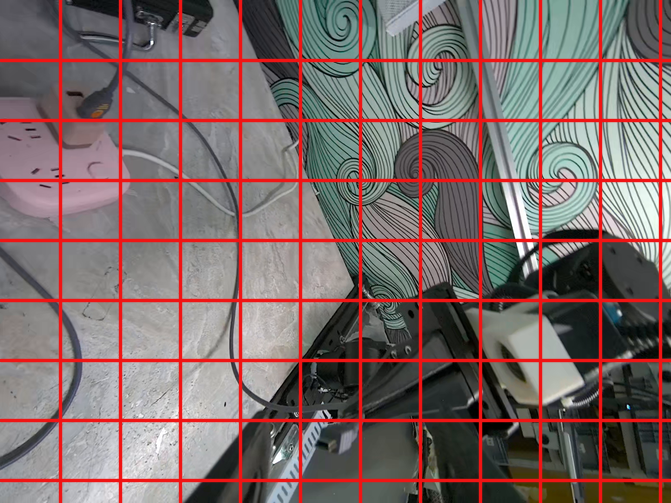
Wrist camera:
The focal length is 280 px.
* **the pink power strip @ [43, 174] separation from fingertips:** 0.35 m
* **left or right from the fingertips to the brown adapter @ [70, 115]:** Left
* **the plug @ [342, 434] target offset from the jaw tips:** Left by 0.01 m, then down by 0.07 m, then forward by 0.04 m
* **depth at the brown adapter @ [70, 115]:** 0.25 m
